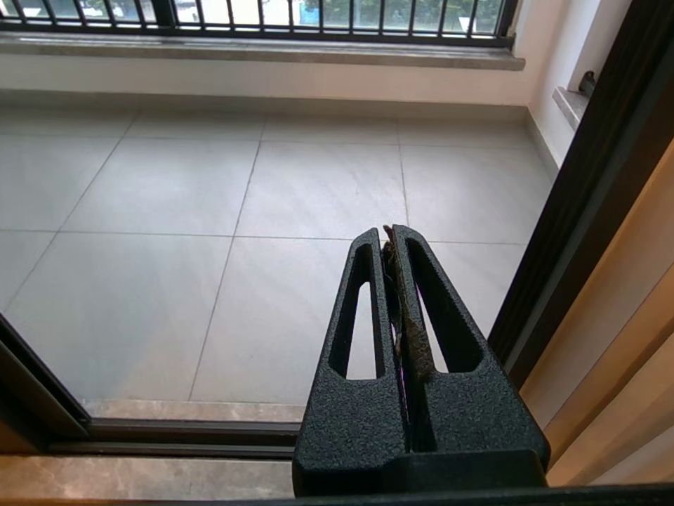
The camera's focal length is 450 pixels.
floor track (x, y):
(180, 433)
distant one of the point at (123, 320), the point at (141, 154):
The point at (141, 154).
